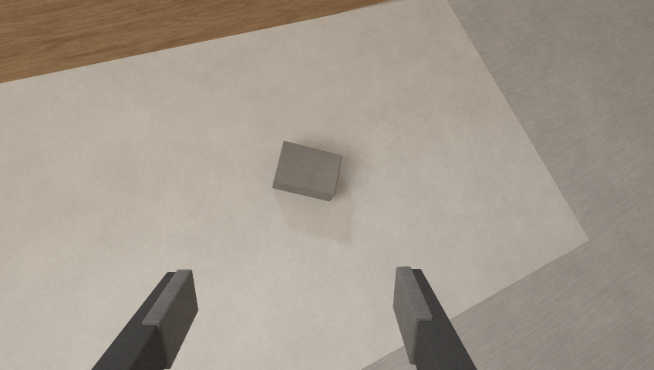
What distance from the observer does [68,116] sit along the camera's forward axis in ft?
1.131

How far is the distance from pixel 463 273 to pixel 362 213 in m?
0.131

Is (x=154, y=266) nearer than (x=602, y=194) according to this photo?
Yes

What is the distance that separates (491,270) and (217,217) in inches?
12.09

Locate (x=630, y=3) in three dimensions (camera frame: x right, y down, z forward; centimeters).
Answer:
(52.4, -31.3, 58.9)

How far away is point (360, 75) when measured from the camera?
1.414ft

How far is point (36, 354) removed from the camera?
28.2 cm

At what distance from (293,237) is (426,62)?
0.294 metres

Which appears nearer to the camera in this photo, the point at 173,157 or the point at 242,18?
the point at 173,157

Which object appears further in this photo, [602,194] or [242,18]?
[242,18]

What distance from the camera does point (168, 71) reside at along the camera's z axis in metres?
0.381

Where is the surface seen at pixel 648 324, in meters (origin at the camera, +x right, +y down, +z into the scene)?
(0.384, 0.167, 0.407)

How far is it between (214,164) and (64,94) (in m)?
0.168

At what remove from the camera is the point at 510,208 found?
0.416 meters

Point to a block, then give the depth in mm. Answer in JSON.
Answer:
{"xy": [307, 171], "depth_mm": 349}

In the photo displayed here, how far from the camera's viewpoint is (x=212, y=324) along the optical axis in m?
0.315

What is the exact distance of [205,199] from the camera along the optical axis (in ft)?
1.139

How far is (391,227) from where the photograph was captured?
0.378 metres
